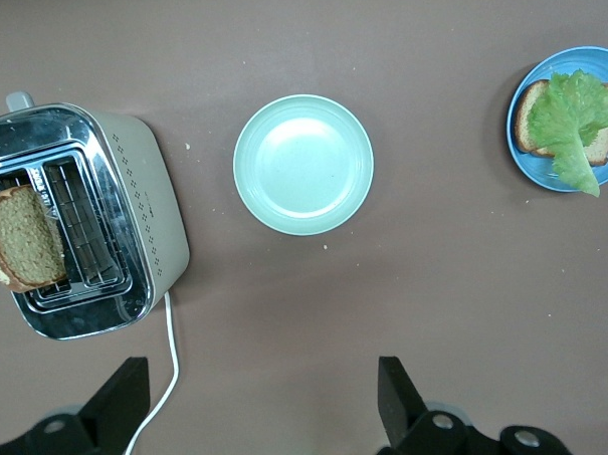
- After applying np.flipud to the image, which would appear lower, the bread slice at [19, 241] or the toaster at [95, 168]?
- The toaster
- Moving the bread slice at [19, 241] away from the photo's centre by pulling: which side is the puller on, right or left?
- Left
